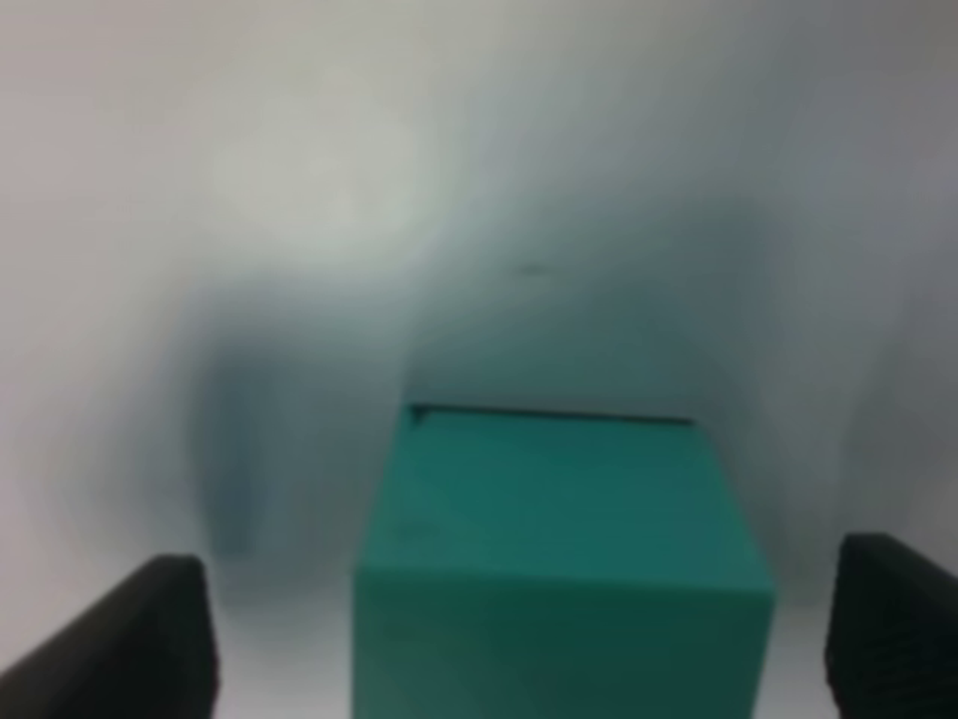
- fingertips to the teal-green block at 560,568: 2.6 centimetres
